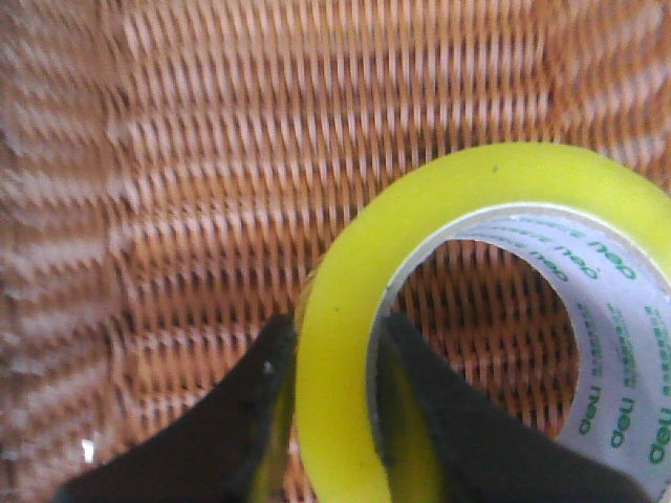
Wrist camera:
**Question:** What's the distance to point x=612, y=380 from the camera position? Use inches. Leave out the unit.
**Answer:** 6.0

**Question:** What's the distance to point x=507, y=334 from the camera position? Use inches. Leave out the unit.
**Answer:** 7.6

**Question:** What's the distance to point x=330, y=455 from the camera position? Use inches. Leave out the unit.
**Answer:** 4.4

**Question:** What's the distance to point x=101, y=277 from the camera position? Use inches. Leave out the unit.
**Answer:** 7.0

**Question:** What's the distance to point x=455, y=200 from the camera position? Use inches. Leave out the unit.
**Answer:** 4.7

